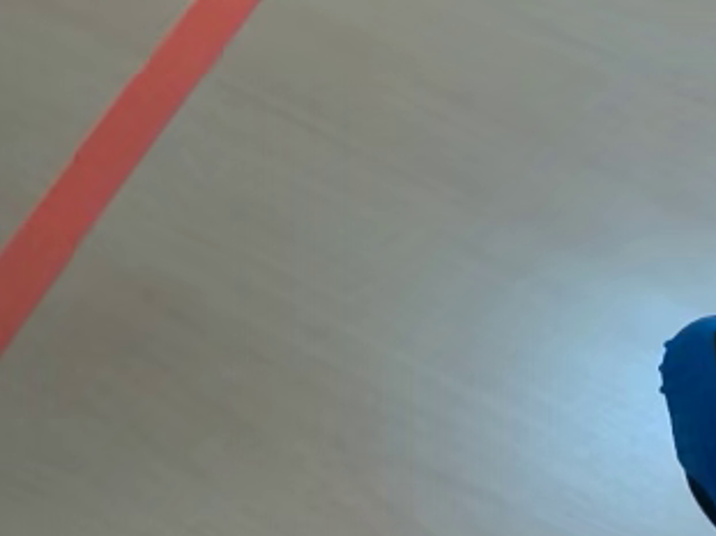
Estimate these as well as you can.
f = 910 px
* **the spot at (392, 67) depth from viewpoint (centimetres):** 31.3
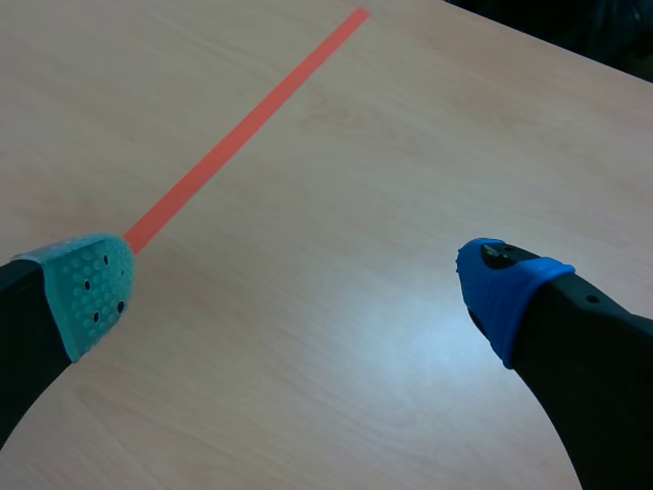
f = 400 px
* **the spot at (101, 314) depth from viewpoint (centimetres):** 9.6
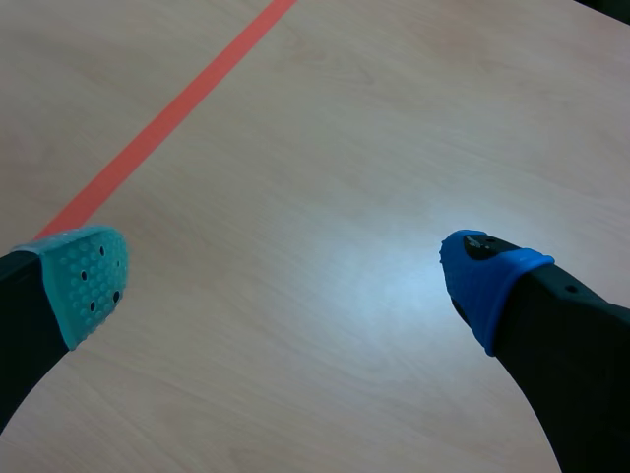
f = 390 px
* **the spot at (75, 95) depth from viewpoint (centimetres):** 33.1
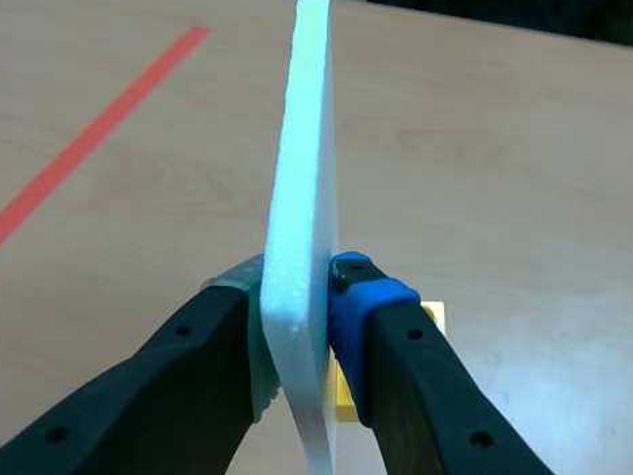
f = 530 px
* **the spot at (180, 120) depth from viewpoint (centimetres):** 43.6
